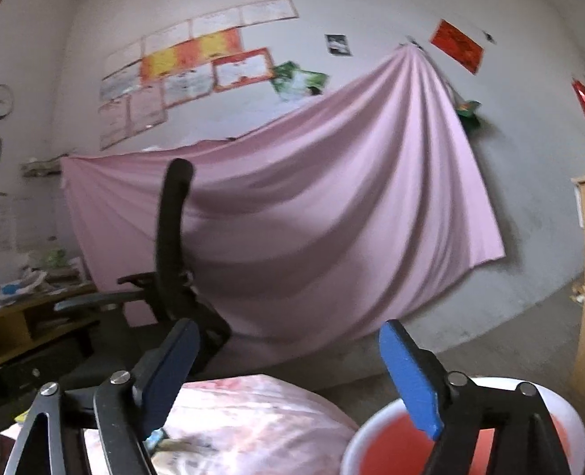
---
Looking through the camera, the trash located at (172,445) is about 233 millimetres away.
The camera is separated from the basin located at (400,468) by 216 millimetres.
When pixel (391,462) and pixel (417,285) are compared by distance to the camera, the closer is pixel (391,462).
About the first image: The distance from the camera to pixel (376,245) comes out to 1072 millimetres.
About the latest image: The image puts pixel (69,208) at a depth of 975 millimetres.
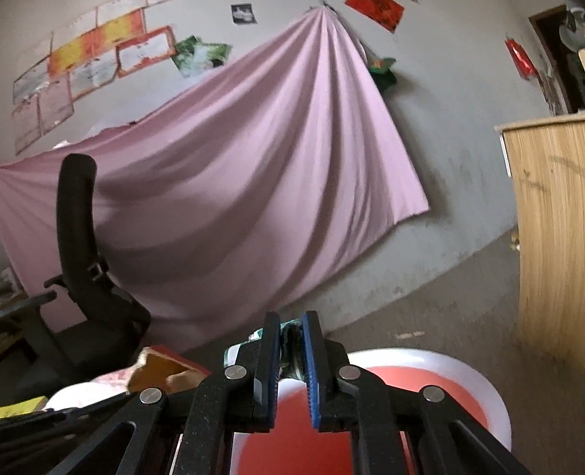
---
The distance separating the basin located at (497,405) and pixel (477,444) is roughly 213 millimetres.
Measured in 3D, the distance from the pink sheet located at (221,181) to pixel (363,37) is 1061 millimetres.
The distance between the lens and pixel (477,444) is 42 millimetres.
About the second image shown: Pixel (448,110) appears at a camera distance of 1279 millimetres.
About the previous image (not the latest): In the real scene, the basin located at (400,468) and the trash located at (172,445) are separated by 271 millimetres, point to point.
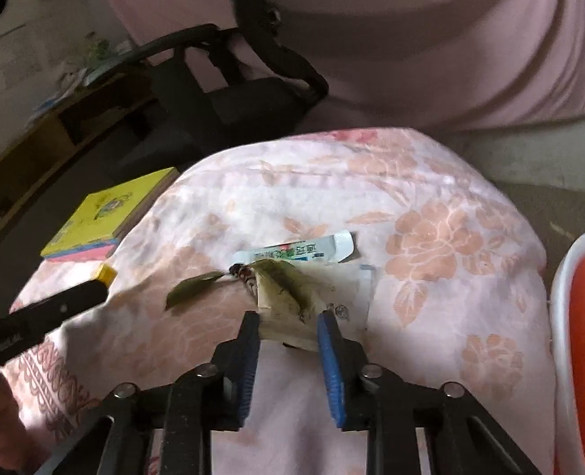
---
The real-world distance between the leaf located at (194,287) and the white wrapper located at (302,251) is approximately 72 millimetres.
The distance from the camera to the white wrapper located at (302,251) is 174 millimetres.
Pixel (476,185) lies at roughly 173 millimetres from the camera.
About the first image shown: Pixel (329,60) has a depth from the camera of 1125 millimetres.
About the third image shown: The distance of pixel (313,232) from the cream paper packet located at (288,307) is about 72 millimetres.
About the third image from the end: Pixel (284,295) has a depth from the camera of 1072 millimetres.
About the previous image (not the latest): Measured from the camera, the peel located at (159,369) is 139 millimetres away.
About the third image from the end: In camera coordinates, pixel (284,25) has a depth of 1125 millimetres.
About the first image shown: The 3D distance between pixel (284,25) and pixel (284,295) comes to 1347 millimetres.
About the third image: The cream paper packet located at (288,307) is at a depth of 127 millimetres.
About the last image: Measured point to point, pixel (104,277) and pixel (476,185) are 284 millimetres apart.
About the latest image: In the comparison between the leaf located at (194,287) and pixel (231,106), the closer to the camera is the leaf located at (194,287).
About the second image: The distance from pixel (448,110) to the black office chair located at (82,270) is 1803 millimetres.
